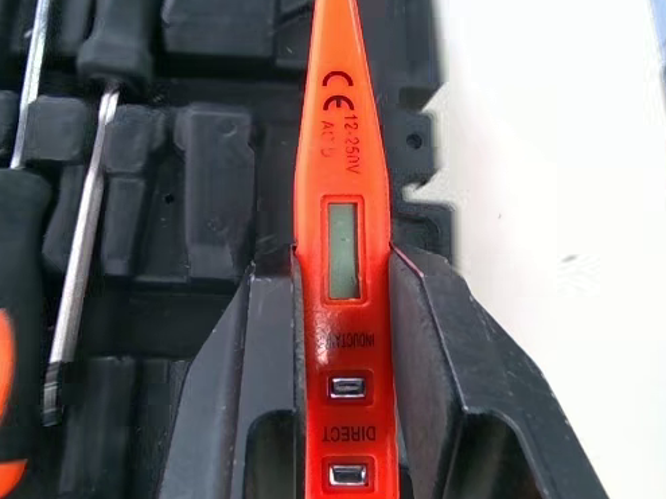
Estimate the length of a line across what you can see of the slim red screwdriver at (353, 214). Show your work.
Physical size ≈ 1.7 cm
Opposite edges: (295, 216), (389, 213)
Size in pixels = √((389 - 295)² + (216 - 213)²) = 94 px
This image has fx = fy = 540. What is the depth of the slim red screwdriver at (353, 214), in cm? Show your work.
Depth = focal length · physical size / size in pixels = 540 · 1.7 / 94 = 9.8 cm
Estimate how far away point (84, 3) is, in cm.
17.1
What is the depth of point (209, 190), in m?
0.147
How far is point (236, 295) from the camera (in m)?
0.082
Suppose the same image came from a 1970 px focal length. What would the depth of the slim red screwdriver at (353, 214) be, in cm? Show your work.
Depth = focal length · physical size / size in pixels = 1970 · 1.7 / 94 = 35.6 cm
